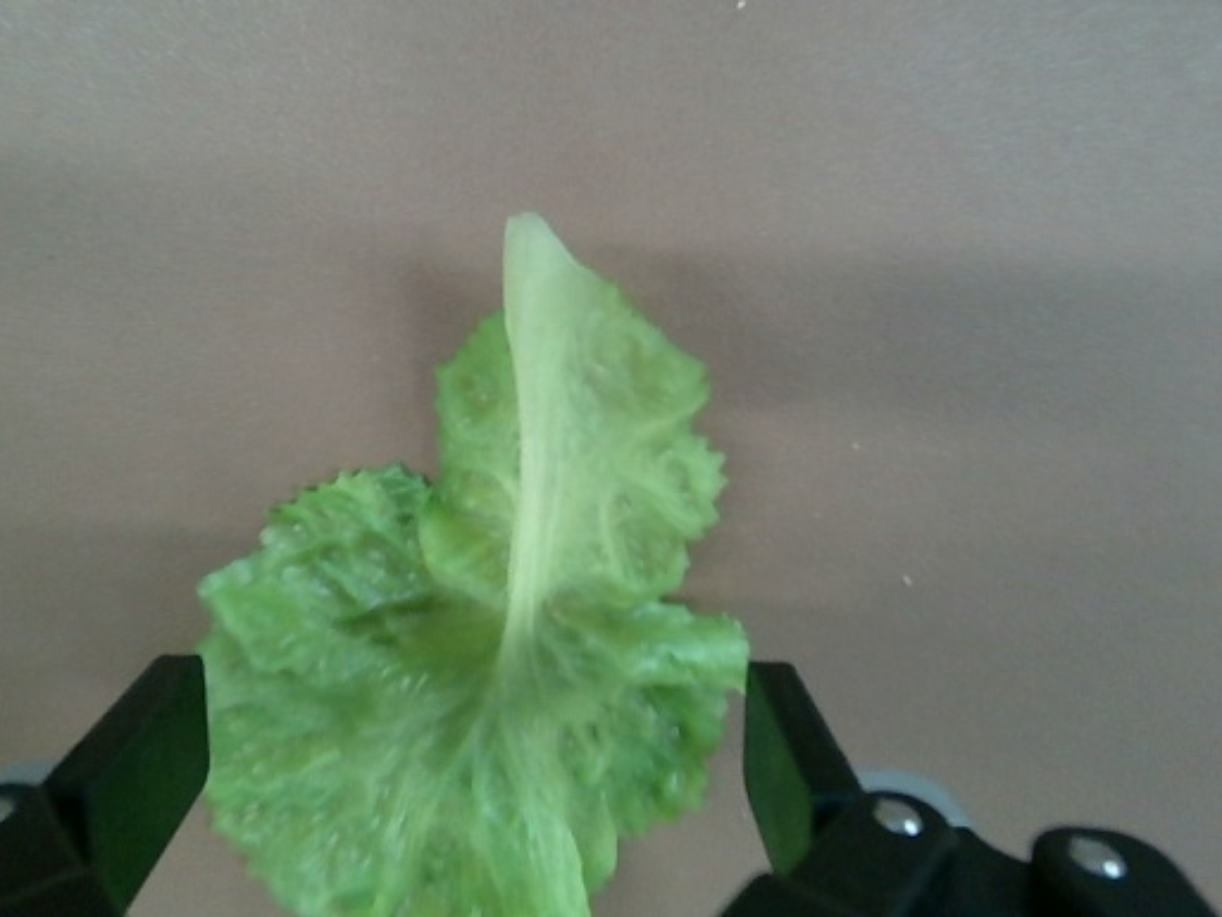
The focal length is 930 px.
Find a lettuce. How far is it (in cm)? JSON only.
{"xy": [460, 691], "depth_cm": 18.2}
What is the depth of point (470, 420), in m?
0.172
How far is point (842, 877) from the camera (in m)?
0.094
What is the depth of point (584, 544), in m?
0.168
